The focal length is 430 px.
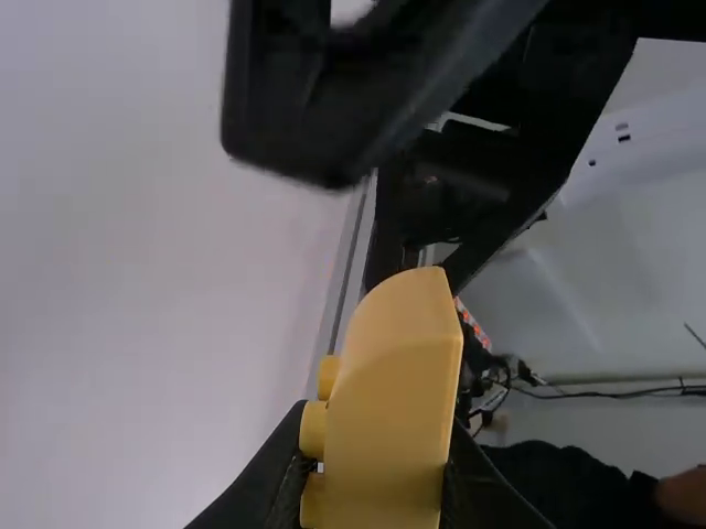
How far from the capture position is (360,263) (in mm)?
449

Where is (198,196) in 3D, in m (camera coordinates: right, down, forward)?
(-0.124, -0.054, 0.324)

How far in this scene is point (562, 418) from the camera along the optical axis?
1.366m

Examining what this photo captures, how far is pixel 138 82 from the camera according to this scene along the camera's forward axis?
302 mm

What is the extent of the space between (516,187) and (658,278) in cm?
110.3

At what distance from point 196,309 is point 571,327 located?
3.860 feet

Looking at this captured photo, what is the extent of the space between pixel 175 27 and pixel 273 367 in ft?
0.924

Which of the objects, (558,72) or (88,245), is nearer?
(558,72)

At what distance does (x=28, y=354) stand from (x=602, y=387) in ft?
4.783

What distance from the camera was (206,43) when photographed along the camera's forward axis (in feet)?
1.173

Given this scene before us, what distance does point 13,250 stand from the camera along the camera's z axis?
0.742 ft

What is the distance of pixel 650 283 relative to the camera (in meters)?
1.039

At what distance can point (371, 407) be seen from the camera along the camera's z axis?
6.3 cm

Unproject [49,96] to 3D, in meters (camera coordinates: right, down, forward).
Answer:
(-0.187, -0.103, 0.254)

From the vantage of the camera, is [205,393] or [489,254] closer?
[489,254]

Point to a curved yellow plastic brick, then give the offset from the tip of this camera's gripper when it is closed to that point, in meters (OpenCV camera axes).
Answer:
[397, 386], offset (0.005, -0.017, -0.033)

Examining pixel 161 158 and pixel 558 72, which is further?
pixel 161 158

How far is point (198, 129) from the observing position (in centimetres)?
33.5
